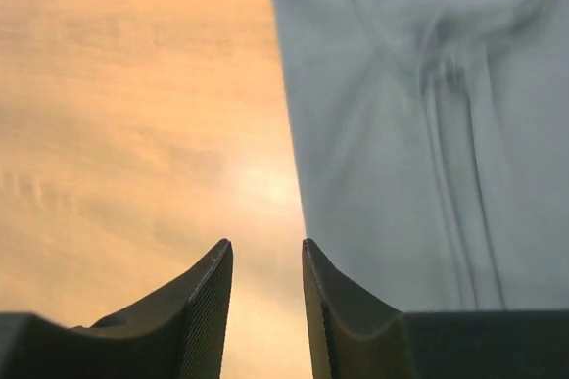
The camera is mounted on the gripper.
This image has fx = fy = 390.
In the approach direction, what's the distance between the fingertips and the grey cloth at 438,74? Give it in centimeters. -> Around 13.3 cm to go.
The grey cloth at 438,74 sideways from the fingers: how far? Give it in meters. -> My estimate is 0.106 m to the right.
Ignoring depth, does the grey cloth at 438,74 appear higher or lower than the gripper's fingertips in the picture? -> In the picture, the grey cloth at 438,74 appears higher than the gripper's fingertips.
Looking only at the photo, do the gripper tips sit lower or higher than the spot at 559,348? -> The gripper tips are higher in the photo.
